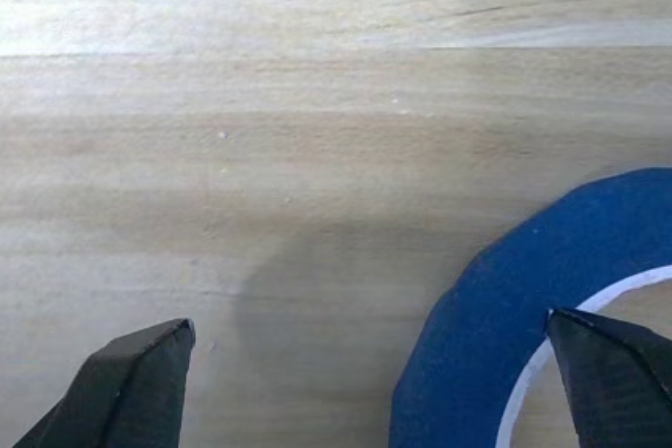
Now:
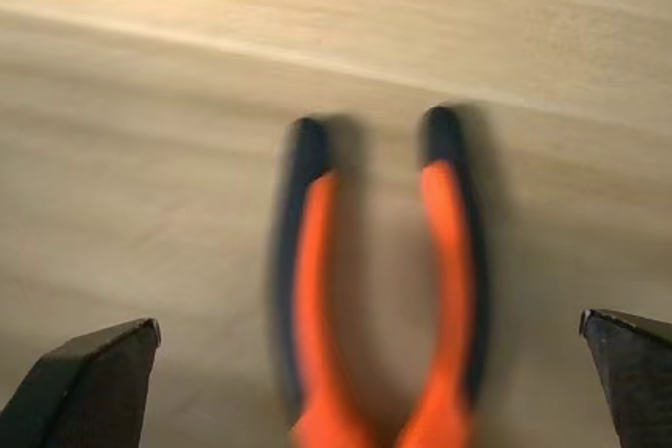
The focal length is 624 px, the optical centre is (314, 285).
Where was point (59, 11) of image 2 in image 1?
out of view
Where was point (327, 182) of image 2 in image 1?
out of view
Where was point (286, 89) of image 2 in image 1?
out of view
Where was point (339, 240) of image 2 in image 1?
out of view
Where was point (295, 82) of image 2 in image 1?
out of view
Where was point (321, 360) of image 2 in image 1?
out of view
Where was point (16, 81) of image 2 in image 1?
out of view
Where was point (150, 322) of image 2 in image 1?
on the gripper
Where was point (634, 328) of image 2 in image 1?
on the gripper
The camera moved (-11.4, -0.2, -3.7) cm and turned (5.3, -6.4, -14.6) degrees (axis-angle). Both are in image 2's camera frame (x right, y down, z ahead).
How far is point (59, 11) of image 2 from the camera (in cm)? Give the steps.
In image 1: out of view, so can't triangulate
Depth by eye: about 19.5 cm
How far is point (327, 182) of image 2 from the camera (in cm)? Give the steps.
In image 1: out of view, so can't triangulate
Depth by eye: about 16.6 cm
